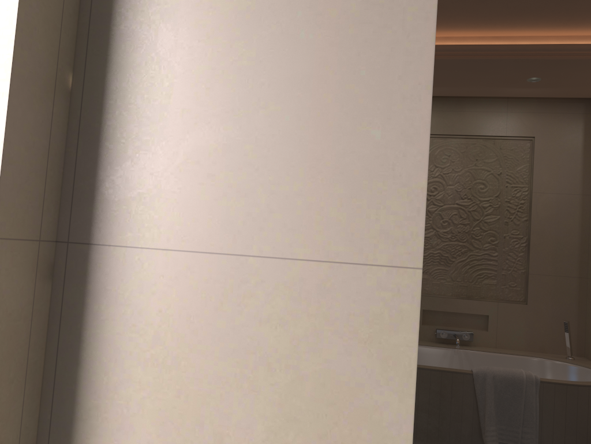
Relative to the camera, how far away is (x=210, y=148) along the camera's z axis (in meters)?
0.66

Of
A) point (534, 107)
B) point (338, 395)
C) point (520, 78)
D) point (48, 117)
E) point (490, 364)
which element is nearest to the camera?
point (338, 395)

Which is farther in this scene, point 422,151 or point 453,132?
point 453,132

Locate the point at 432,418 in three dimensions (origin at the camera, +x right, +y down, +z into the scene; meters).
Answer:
(0.82, 1.17, 3.06)

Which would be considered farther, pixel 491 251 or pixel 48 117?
pixel 491 251

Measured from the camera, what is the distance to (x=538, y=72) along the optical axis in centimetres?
345

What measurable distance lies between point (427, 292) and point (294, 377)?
3.72 metres

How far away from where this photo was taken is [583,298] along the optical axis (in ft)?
12.9

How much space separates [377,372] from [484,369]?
8.93 feet

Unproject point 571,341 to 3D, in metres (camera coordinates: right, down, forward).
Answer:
(2.11, 0.92, 3.91)

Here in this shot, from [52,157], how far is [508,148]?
4.04 metres

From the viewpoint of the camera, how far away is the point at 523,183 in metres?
4.08

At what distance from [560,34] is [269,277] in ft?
10.9

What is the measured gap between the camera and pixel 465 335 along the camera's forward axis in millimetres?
3991

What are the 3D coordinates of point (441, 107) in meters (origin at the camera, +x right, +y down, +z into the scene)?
(1.20, -0.94, 4.22)

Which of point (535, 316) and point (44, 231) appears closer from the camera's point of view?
point (44, 231)

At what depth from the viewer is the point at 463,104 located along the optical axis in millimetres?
4184

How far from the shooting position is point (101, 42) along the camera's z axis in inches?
27.4

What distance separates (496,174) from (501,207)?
0.26 metres

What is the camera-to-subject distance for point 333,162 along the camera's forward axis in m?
0.63

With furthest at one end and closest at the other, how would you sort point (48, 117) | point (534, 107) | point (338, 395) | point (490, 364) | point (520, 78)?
point (534, 107), point (490, 364), point (520, 78), point (48, 117), point (338, 395)

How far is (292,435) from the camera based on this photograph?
2.00 feet

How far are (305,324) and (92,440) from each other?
317 millimetres
